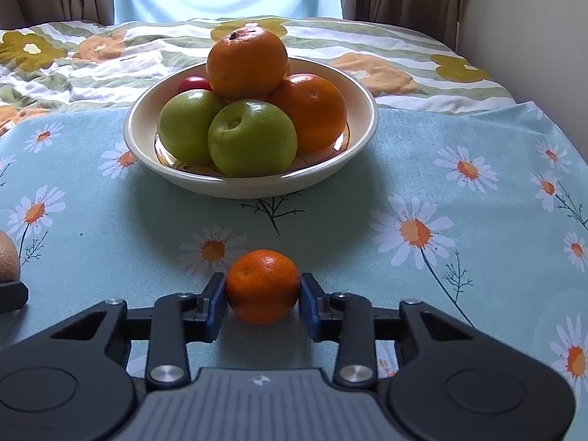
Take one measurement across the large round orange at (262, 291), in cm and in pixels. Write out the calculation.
Actual size ≈ 3.2 cm
Opposite edges: (262, 249), (262, 324)
Apparent size = 324 − 249 = 75 px
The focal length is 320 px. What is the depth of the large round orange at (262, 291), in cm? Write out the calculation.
Distance = focal length × actual size / apparent size = 320 × 3.2 / 75 = 13.7 cm
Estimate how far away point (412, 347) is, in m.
0.069
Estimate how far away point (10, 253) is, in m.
0.158
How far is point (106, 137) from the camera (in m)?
0.279
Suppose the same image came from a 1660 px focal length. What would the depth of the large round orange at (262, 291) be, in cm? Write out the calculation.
Distance = focal length × actual size / apparent size = 1660 × 3.2 / 75 = 70.8 cm
